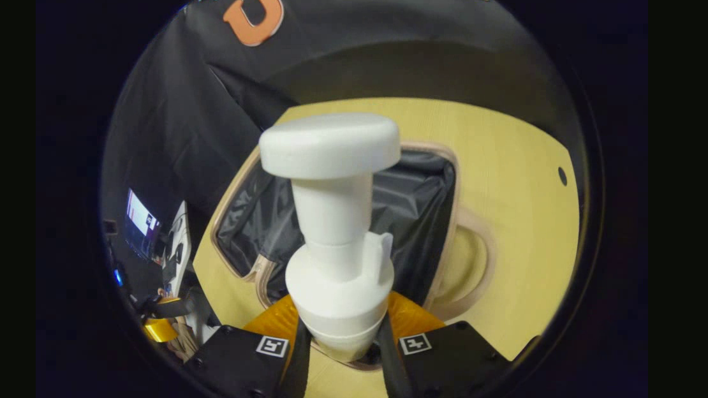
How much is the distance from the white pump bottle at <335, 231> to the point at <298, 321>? Approx. 6.9 cm
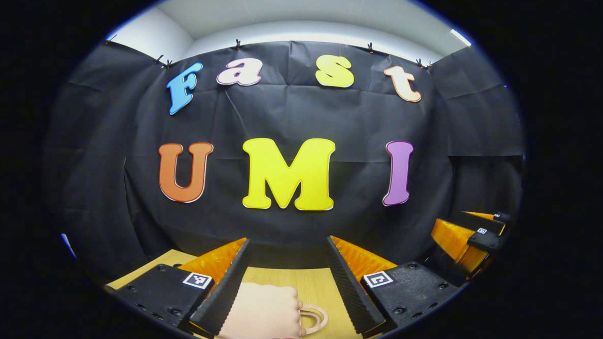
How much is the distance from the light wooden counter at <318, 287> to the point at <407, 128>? Approx. 81.8 cm
